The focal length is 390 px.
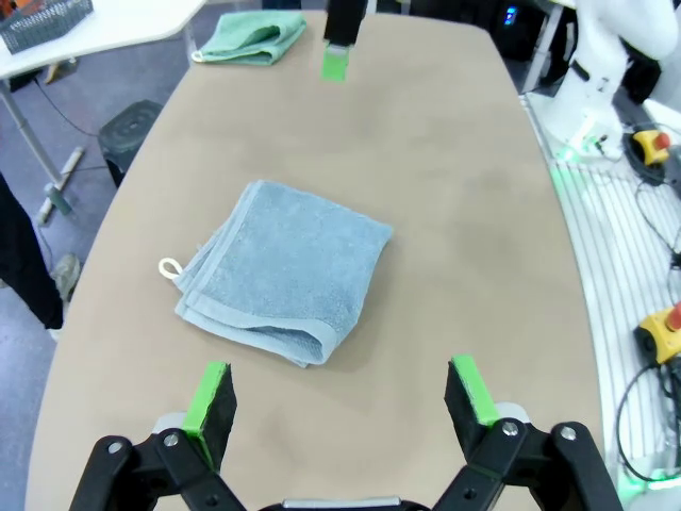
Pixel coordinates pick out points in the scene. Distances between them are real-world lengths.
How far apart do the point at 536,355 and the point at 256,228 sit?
0.33m

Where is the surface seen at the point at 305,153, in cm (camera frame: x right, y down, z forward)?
(-4.2, -14.3, 48.9)

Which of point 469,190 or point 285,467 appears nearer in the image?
point 285,467

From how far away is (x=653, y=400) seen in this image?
0.44 meters

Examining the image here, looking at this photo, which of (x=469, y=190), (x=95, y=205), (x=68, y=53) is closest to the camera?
(x=469, y=190)

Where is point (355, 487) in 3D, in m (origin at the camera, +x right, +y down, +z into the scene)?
(0.015, 0.191, 0.291)

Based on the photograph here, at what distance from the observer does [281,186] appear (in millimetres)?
450

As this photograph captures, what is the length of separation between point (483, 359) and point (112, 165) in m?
1.51

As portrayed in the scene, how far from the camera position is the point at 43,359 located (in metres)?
1.19

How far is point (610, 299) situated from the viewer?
1.758ft

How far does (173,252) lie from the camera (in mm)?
409

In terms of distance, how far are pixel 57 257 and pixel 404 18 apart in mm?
1691

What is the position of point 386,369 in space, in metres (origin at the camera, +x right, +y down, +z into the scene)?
(0.045, 0.099, 0.346)

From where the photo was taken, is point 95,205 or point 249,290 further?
point 95,205

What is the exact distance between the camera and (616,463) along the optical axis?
39.5 centimetres

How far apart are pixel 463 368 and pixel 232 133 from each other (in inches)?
19.26

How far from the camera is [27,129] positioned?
1329 millimetres

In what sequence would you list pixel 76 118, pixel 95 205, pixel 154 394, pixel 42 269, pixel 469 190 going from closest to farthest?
pixel 154 394, pixel 469 190, pixel 42 269, pixel 95 205, pixel 76 118

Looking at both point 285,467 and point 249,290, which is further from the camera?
point 249,290

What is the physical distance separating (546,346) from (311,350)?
0.24 metres

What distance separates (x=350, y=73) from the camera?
0.59 meters

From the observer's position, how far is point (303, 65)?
0.61 metres

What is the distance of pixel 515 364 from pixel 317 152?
0.35m
